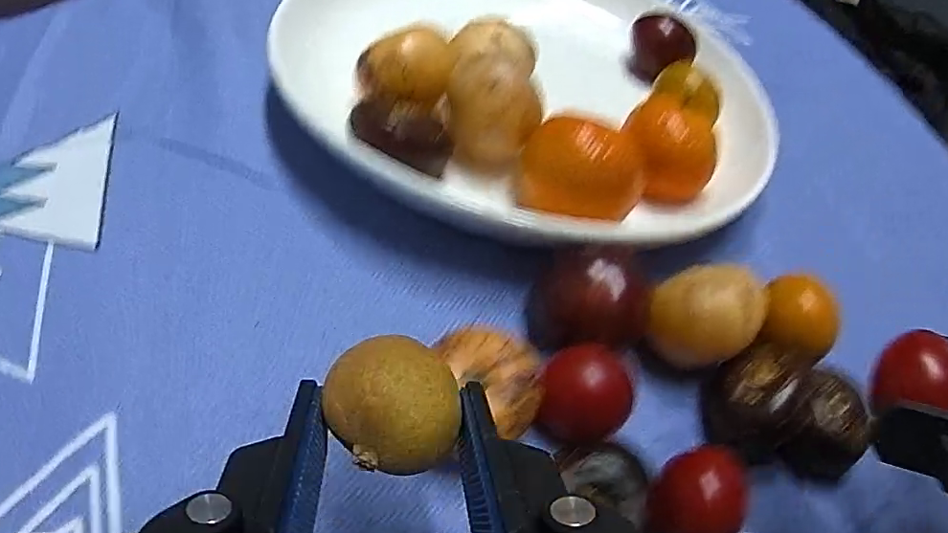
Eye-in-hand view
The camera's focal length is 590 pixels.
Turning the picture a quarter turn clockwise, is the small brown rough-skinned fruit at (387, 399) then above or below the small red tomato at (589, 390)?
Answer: above
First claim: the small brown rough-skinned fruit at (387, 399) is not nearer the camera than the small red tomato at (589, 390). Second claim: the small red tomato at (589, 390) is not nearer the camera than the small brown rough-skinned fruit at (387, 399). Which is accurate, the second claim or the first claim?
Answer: the second claim
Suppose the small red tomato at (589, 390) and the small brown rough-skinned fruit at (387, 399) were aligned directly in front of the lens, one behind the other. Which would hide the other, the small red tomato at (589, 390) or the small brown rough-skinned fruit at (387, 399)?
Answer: the small brown rough-skinned fruit
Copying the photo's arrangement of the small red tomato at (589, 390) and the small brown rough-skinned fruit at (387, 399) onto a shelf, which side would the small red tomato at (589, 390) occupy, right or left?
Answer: right
